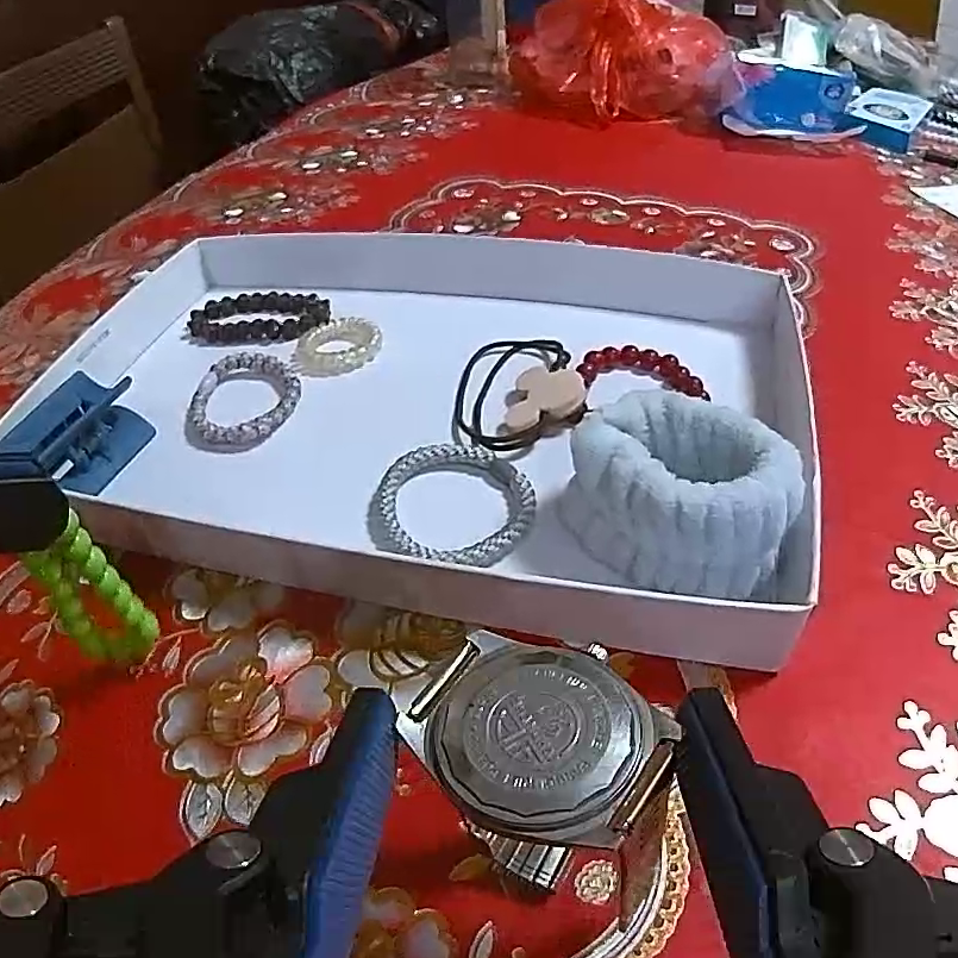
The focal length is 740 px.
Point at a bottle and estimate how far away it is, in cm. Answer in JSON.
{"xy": [731, 1], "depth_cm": 74.4}
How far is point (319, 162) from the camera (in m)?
0.57
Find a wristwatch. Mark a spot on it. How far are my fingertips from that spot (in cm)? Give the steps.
Where the fingertips would meet: pixel (528, 724), depth ≈ 12.9 cm
Wristwatch: pixel (539, 743), depth ≈ 11.3 cm
Forward = object depth - fingertip depth = 11.3 - 12.9 = -1.6 cm
Right of the fingertips ≈ 0.2 cm
Down from the fingertips ≈ -0.1 cm
Distance = sqrt(forward^2 + right^2 + down^2) = sqrt((-1.6)^2 + 0.2^2 + (-0.1)^2) = 1.6 cm
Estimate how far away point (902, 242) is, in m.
0.45
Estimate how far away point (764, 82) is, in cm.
56.3
